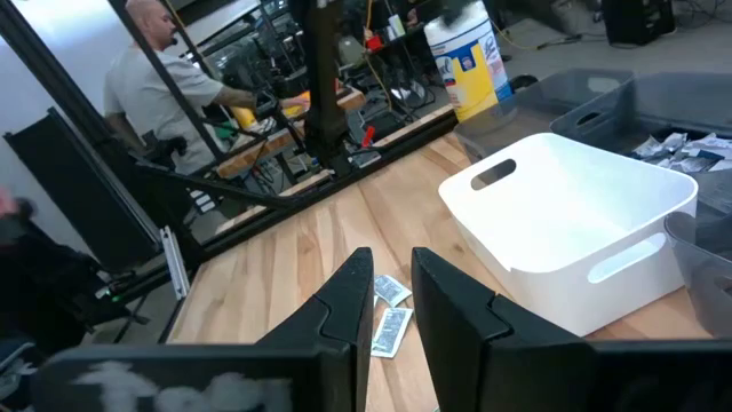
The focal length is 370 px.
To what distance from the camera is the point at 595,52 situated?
127.02 inches

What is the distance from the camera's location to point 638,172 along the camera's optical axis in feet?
0.967

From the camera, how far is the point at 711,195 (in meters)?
0.305

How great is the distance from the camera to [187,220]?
2.644 ft

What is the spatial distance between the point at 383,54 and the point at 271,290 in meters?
3.788

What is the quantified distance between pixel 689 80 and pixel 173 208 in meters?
0.832

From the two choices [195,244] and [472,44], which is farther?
[195,244]

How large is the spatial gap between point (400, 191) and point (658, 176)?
405 mm

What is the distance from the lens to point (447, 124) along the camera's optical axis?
798 millimetres

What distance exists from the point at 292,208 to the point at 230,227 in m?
0.164

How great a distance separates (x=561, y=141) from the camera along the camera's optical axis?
38.1cm

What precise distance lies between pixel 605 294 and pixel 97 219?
3.713 metres

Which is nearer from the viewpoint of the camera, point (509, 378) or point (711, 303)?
point (509, 378)

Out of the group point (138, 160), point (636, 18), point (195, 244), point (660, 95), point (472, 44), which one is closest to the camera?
point (660, 95)

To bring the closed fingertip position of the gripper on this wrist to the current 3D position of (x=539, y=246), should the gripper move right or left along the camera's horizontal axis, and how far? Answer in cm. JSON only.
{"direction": "right", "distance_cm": 16.7}

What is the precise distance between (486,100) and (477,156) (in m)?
0.202

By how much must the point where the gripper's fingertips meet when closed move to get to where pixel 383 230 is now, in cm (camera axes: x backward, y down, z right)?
(-45.2, 1.7, 1.8)

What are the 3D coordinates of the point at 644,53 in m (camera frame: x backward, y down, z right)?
(-2.730, -1.130, 2.060)

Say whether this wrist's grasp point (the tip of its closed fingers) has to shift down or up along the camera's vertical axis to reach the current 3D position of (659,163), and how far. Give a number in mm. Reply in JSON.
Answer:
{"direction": "up", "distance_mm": 63}

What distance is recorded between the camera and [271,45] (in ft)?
9.011

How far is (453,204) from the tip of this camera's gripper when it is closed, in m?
0.303

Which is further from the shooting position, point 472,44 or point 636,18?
point 636,18

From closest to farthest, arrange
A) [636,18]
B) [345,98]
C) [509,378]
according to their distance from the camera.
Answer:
[509,378] → [345,98] → [636,18]

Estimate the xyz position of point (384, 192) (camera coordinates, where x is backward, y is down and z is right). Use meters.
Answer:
(-0.675, -0.025, 0.036)

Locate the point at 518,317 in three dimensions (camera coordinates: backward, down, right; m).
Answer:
(-0.066, 0.020, 0.027)

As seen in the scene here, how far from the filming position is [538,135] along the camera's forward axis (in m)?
0.407

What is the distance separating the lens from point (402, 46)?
389.2 cm
